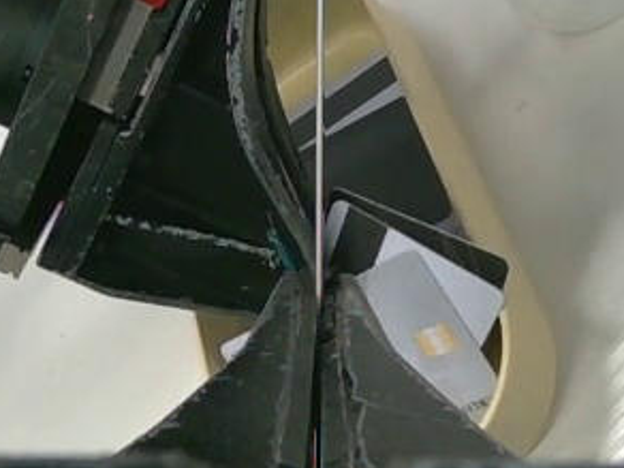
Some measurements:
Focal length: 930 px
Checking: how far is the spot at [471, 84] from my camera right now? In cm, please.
About 32.5 centimeters

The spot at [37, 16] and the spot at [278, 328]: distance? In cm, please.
About 12.0 centimeters

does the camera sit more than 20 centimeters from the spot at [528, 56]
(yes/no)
Yes

